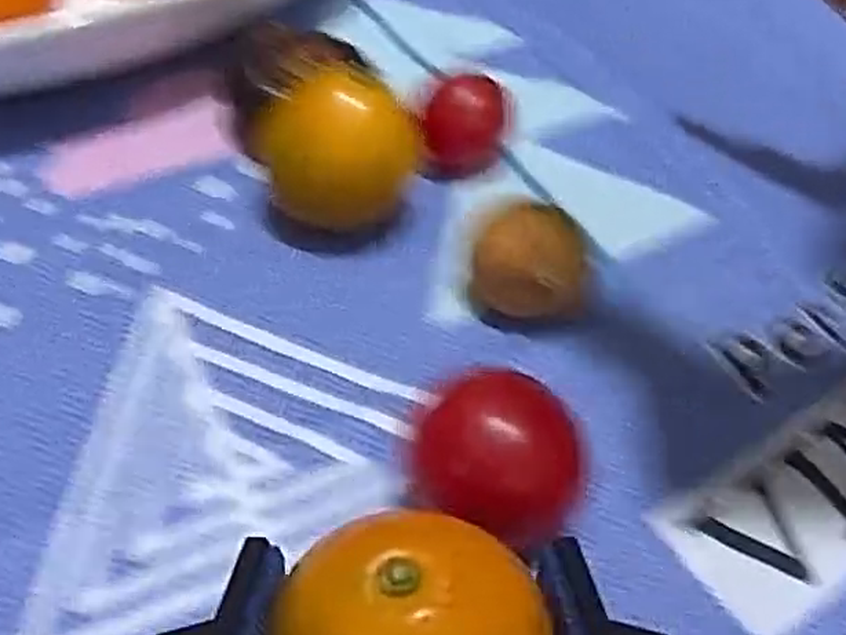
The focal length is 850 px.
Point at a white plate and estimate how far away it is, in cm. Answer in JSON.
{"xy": [94, 35], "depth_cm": 20.2}
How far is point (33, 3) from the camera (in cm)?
20.9
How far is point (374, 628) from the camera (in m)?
0.09
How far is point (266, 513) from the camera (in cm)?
15.3
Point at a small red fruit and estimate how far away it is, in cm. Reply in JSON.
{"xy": [500, 464], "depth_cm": 13.4}
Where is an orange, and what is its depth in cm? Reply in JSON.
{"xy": [408, 631], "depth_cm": 9.2}
